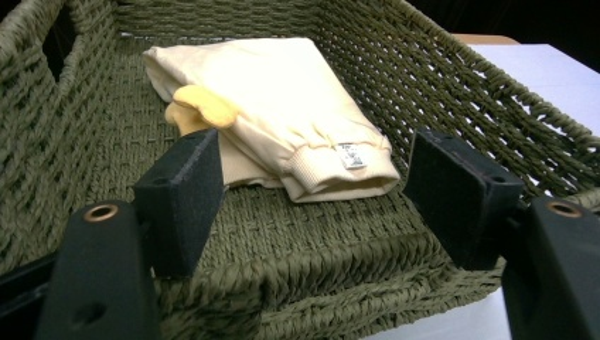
<question>Which is the more faraway one, point (419, 177) or point (224, 97)?
[A] point (419, 177) [B] point (224, 97)</question>
<answer>[B] point (224, 97)</answer>
<question>Who's closer to the camera, point (84, 176) or point (34, 285)?
[A] point (84, 176) [B] point (34, 285)</question>
<answer>[B] point (34, 285)</answer>
<question>Let me check the distance from point (84, 176) to point (34, 285).
[A] 8.1 centimetres [B] 3.8 centimetres [C] 16.9 centimetres</question>
<answer>[C] 16.9 centimetres</answer>
<question>how far point (517, 191) from point (419, 177)
[A] 3.2 centimetres [B] 1.9 centimetres</question>
<answer>[A] 3.2 centimetres</answer>
<question>Say the depth of point (82, 16).
[A] 4.5 centimetres [B] 13.3 centimetres [C] 7.8 centimetres [D] 22.7 centimetres</question>
<answer>[D] 22.7 centimetres</answer>
<question>Work out how far point (517, 191) is from the camera's viewpoint.
[A] 7.5 centimetres [B] 3.3 centimetres [C] 4.9 centimetres</question>
<answer>[A] 7.5 centimetres</answer>
<question>What is the distance between the camera and point (498, 319)?
[A] 41.3 centimetres [B] 20.2 centimetres</question>
<answer>[B] 20.2 centimetres</answer>
